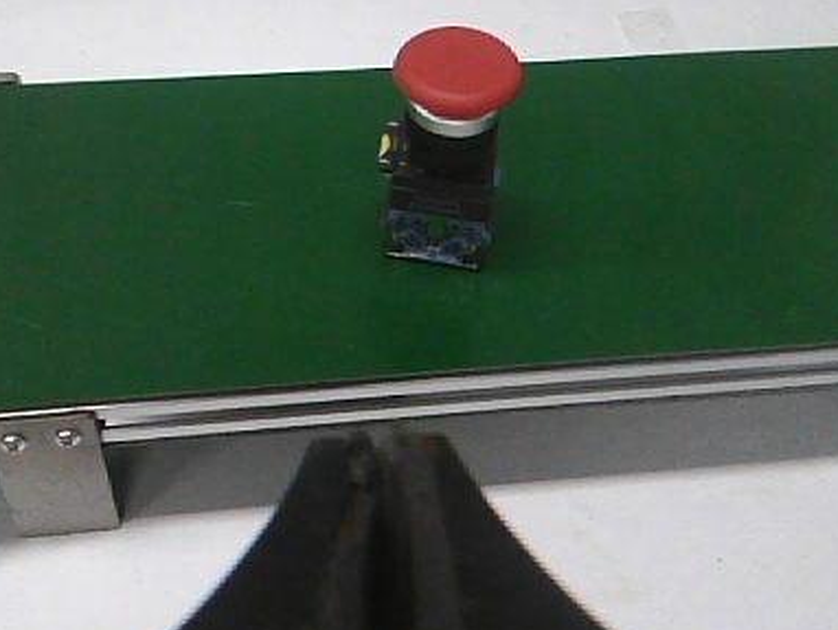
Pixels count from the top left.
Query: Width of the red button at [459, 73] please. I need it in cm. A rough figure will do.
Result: 4
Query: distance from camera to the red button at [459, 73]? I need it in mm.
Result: 318
